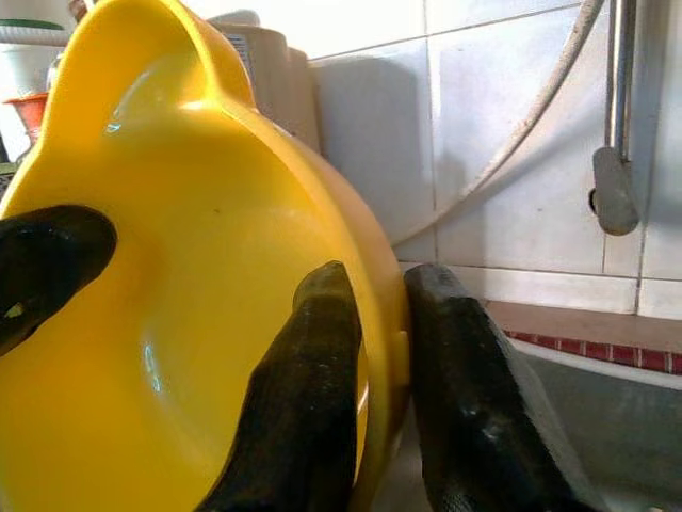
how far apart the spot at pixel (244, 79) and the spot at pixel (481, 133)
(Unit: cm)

36.6 cm

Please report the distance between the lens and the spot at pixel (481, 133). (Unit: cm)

42.3 cm

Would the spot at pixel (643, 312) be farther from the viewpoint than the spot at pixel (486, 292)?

no

